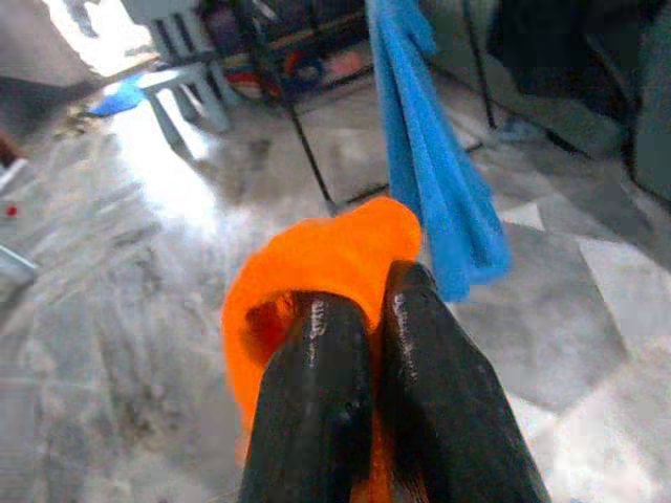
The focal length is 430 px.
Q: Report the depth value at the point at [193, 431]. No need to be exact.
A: roughly 92 centimeters
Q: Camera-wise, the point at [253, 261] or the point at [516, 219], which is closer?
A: the point at [253, 261]
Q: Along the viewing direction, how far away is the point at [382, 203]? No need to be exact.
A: roughly 10 centimeters
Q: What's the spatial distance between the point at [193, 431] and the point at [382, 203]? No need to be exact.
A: roughly 98 centimeters
